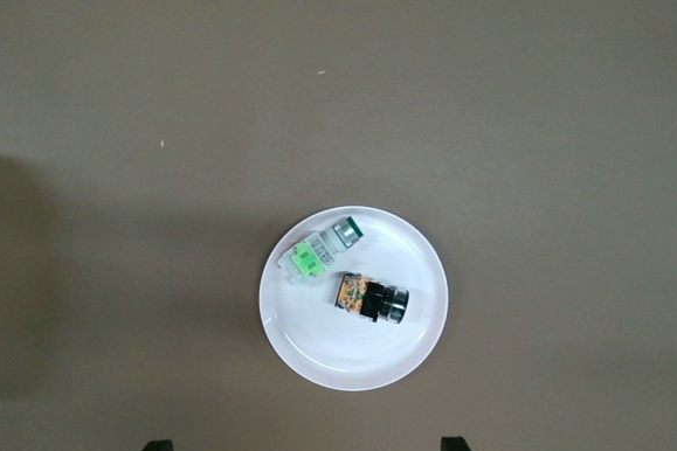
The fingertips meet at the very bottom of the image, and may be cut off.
The fingertips would draw even with the plate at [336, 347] after a forward move of 0.295 m.
To bring the tool in line with the plate, nudge it right.
